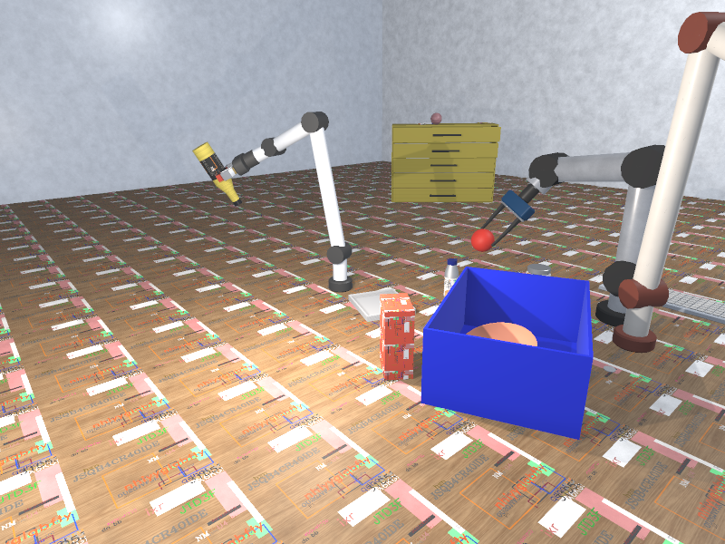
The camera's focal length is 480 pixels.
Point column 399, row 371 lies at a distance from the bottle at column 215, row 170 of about 98 cm.
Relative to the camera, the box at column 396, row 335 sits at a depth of 103 cm.
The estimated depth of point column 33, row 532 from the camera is 70 cm.
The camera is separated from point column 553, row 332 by 123 cm.
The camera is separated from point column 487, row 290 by 126 cm.
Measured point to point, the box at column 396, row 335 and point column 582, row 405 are 38 cm apart.
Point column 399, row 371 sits 106 cm from the camera.
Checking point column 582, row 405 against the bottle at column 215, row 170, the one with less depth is point column 582, row 405.
